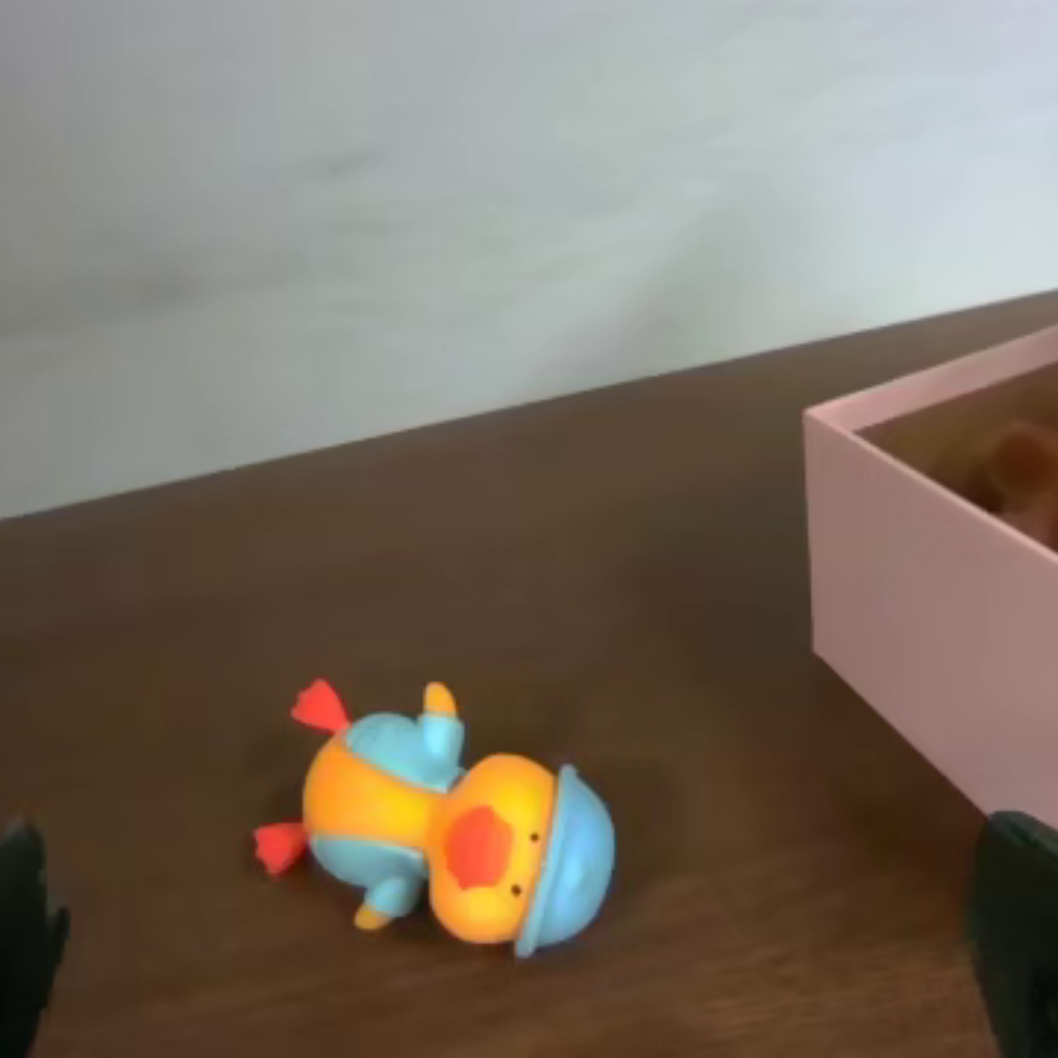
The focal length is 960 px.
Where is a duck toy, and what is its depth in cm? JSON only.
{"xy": [489, 839], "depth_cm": 26.0}
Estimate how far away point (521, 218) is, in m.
0.56
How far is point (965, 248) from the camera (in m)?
0.60
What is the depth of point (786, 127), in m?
0.55
